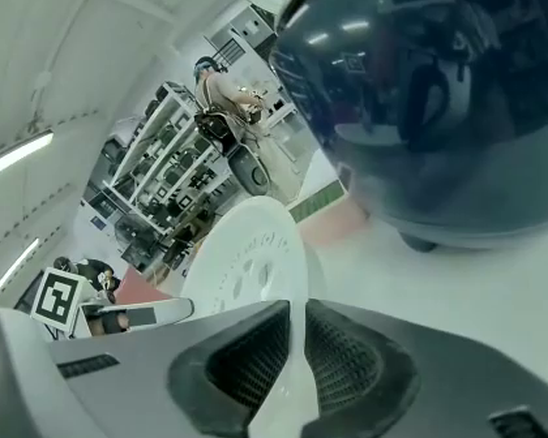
<question>Need the closer of the point at (168, 204) and the point at (221, 137) to the camera. Answer in a sentence.</question>
<answer>Of the two, the point at (168, 204) and the point at (221, 137), the one nearest the camera is the point at (221, 137).</answer>
<question>how far apart the point at (168, 204) and the point at (191, 231)
Give it in meters. Answer in a sentence.</question>
<answer>Measured in 3D, the distance from the point at (168, 204) to the point at (191, 231) is 0.66 m.</answer>
<question>Which one is more distant from the lens: the point at (377, 241) or the point at (191, 231)? Answer in a sentence.</question>
<answer>Comparing how far the point at (377, 241) and the point at (191, 231) are from the camera, the farther is the point at (191, 231).</answer>
<question>I'm trying to tell which is farther from the camera, the point at (298, 154) or the point at (303, 189). Answer in a sentence.</question>
<answer>Looking at the point at (298, 154) and the point at (303, 189), the one further back is the point at (298, 154).</answer>
